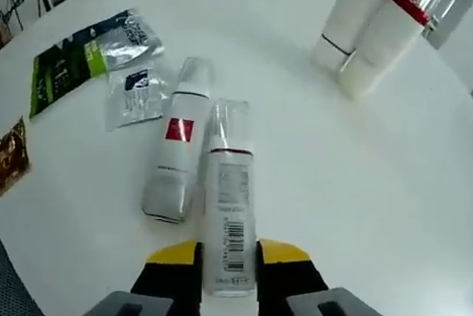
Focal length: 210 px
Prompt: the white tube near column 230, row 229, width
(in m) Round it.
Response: Around 0.03 m, I'd say.

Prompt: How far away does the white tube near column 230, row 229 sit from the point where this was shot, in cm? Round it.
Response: Maybe 11 cm.

